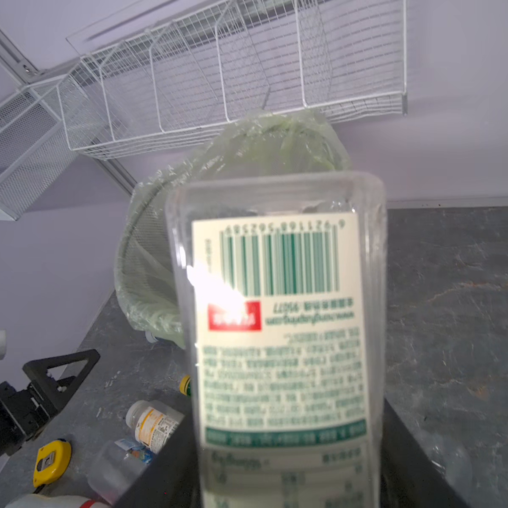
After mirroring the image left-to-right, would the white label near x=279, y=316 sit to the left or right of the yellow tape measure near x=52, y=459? Left
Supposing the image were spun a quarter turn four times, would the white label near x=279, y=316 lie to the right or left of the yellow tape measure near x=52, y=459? Right
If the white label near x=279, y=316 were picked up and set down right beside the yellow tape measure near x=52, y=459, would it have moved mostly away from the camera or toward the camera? Away from the camera
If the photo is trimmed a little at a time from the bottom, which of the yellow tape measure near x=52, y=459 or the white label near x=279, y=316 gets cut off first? The yellow tape measure
